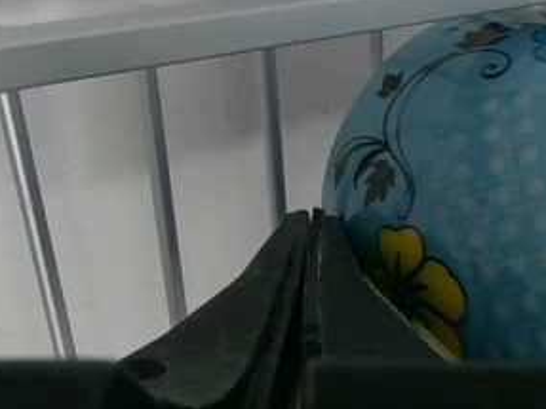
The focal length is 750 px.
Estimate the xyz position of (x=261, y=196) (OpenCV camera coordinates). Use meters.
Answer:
(-0.003, -0.002, 0.207)

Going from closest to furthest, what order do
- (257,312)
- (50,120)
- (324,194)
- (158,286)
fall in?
(257,312) → (324,194) → (50,120) → (158,286)

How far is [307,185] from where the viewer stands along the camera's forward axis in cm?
21.2

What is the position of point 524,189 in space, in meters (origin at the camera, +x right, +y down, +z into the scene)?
(0.037, -0.002, 0.109)

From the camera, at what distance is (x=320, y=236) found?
0.426 feet

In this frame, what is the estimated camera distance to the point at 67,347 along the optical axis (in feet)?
0.658

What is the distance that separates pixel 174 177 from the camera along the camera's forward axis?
194 millimetres

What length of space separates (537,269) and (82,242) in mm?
122

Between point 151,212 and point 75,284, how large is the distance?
0.026 meters

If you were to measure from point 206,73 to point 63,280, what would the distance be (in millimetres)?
63

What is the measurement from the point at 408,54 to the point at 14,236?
10.3 cm

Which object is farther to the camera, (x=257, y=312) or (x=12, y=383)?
(x=257, y=312)

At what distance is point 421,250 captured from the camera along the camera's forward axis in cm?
11.7

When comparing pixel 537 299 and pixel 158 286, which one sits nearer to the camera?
pixel 537 299

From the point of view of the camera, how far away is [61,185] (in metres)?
0.183

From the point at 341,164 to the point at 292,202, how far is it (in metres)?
0.069

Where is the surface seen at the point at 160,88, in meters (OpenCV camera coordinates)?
(-0.027, -0.028, 0.183)

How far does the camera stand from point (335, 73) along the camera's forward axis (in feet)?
0.660

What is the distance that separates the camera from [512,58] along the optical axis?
12.6 cm

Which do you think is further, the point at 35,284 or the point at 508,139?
the point at 35,284

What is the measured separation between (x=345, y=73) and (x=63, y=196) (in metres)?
0.080

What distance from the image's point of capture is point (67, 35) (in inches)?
4.03

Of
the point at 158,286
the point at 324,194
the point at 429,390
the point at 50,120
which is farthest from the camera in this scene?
the point at 158,286
